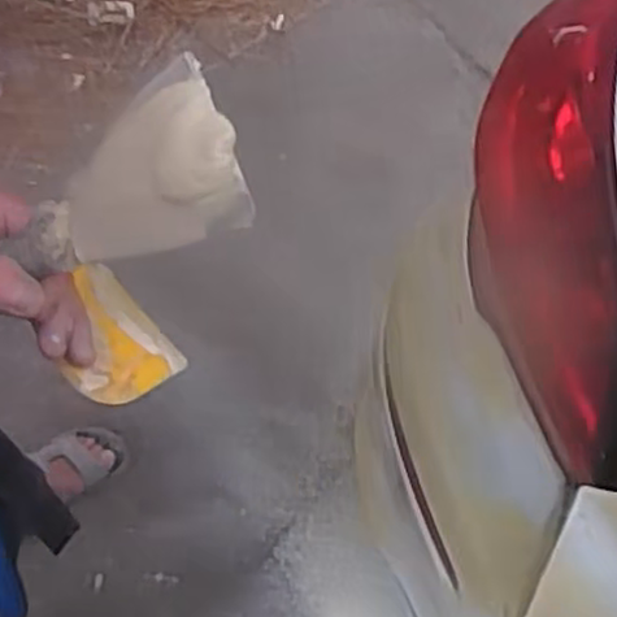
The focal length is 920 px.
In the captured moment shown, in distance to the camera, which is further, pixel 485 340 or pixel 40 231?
pixel 485 340

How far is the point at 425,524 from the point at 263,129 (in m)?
1.00

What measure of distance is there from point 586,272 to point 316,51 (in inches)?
47.50

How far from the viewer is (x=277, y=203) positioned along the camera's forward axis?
1556mm

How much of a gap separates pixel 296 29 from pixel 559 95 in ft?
3.89

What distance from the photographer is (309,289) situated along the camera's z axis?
145.0 cm

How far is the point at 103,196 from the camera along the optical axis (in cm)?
39.5

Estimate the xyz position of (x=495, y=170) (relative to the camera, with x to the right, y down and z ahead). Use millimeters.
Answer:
(129, -95, 645)

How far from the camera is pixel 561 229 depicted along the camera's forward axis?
609 mm

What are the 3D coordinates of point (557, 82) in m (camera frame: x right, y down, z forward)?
(0.157, -0.143, 0.592)

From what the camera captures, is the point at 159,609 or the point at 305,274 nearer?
the point at 159,609

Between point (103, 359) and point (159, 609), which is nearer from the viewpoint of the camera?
point (103, 359)

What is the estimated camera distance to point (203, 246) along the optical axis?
4.826 feet

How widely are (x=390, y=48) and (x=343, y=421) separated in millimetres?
711

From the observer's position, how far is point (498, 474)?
67.7cm

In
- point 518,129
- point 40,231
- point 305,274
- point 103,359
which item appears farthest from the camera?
point 305,274

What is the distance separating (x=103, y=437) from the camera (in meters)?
1.38

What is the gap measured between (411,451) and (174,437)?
0.69 metres

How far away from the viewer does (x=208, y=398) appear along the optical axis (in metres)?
1.42

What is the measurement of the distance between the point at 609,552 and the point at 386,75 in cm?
134.5

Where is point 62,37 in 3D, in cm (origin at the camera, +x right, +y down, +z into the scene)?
(-45.0, -49.8, 165.6)

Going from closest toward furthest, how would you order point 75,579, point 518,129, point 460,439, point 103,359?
point 103,359 → point 518,129 → point 460,439 → point 75,579

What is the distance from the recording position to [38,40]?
1650mm
